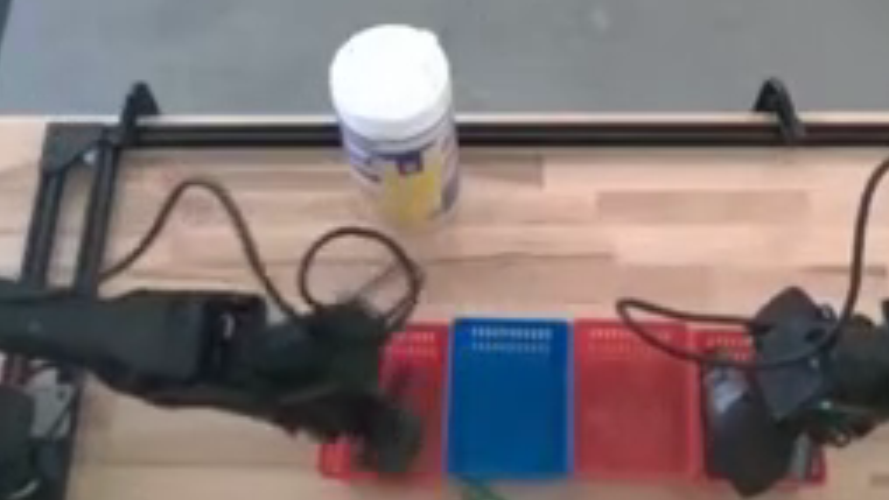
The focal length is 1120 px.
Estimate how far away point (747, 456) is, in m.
0.80
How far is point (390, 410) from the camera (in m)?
0.85
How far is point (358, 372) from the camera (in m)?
0.77
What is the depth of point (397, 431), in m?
0.84
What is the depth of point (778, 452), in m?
0.82
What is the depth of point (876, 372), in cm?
72.5
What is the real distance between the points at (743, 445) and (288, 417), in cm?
33.5
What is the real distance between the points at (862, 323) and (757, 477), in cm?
17.2
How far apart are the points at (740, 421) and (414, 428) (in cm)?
23.9
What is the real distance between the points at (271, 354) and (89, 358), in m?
0.12
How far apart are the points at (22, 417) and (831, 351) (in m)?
0.65
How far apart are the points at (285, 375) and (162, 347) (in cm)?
8.4
